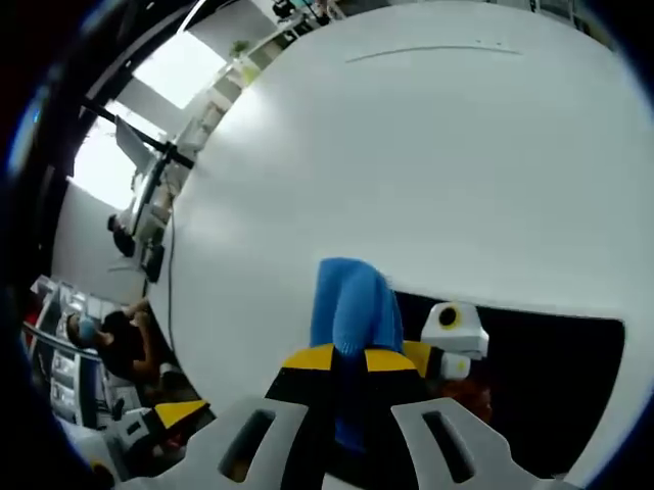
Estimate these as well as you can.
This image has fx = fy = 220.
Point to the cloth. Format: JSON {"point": [353, 311]}
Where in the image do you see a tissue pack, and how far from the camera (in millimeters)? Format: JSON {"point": null, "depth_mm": null}
